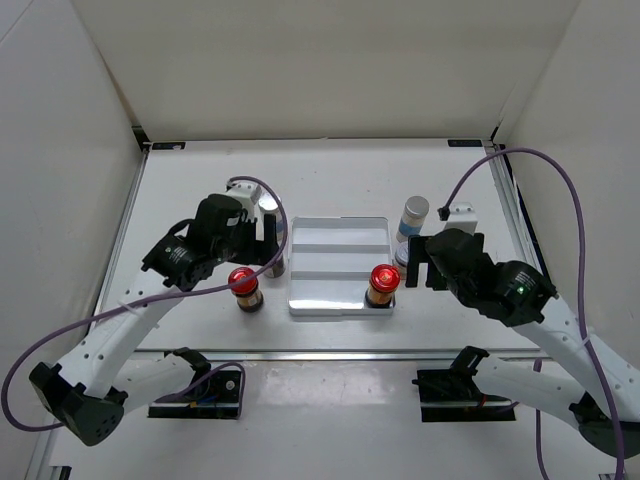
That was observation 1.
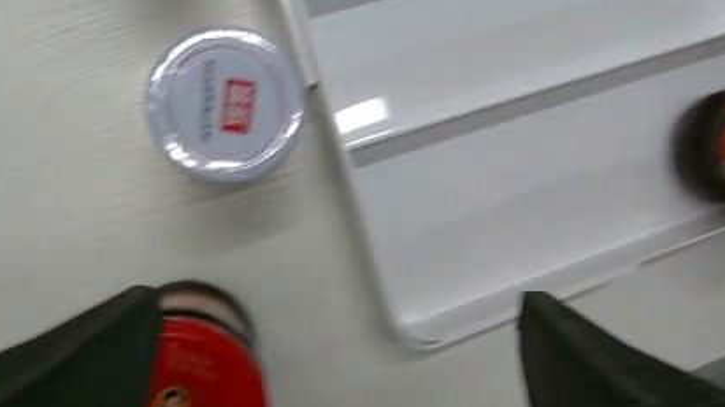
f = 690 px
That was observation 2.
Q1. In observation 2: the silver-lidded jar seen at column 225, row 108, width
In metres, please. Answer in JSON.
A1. {"result_m": 0.060}

